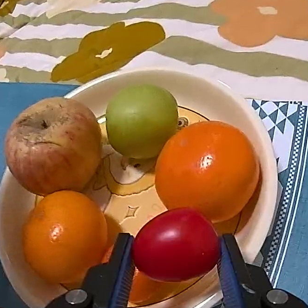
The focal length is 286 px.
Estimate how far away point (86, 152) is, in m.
0.174
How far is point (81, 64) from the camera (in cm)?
63.6
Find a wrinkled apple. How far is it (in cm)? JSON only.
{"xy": [55, 144], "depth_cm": 16.3}
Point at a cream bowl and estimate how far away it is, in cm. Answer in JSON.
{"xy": [266, 151], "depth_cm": 16.1}
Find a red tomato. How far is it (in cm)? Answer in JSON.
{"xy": [176, 244], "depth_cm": 10.2}
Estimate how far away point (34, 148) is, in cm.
16.1
